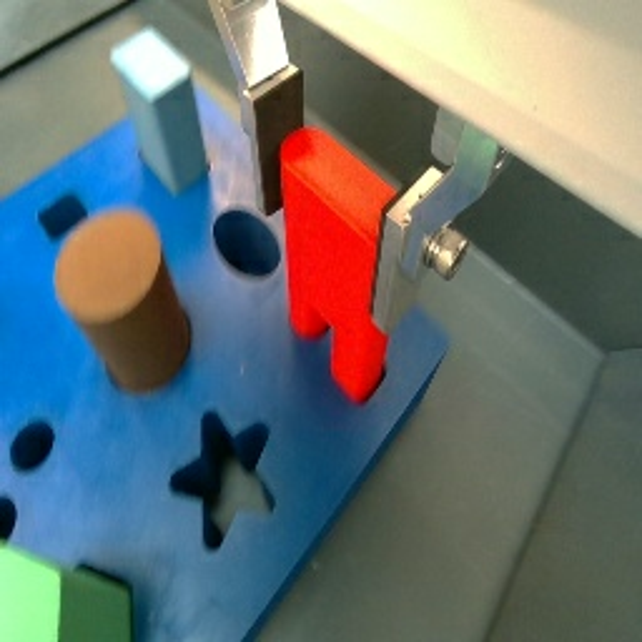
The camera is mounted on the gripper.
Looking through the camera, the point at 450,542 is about 8.2in away.
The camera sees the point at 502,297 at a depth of 10.7in.
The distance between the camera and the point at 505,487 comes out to 8.7in.
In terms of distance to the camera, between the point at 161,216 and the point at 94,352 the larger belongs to the point at 161,216.
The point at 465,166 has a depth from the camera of 3.7in.
